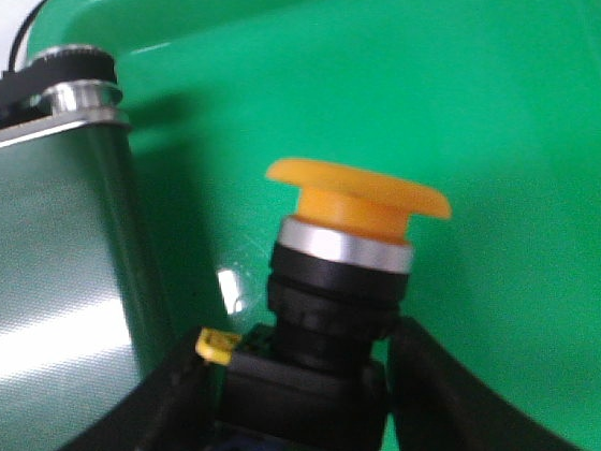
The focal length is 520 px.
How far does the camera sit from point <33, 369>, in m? Point <33, 369> sits about 0.161 metres away.
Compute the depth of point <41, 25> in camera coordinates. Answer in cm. Around 21.4 centimetres.
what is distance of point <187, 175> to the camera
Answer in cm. 23.1 centimetres from the camera.
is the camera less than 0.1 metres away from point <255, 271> no
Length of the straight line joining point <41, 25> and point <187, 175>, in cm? I'd say 8.2 centimetres.
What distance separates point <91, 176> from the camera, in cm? Approximately 17.0 centimetres.
